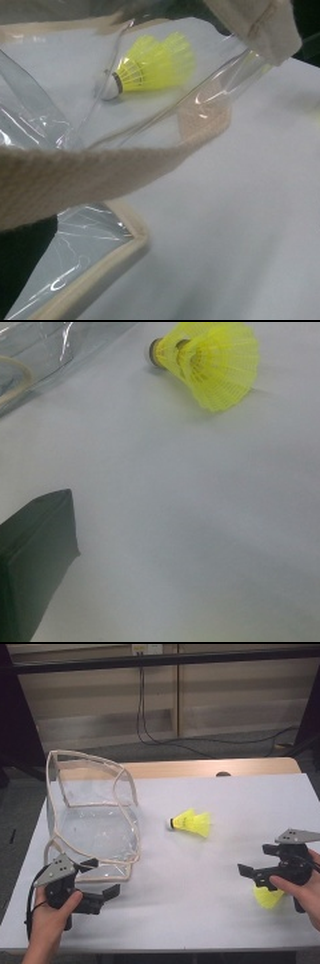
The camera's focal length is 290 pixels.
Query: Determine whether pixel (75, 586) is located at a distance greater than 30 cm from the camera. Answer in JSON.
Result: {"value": false}
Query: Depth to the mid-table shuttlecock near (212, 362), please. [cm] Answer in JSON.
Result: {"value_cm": 24.8}
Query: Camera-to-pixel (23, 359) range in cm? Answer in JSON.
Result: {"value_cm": 37.0}
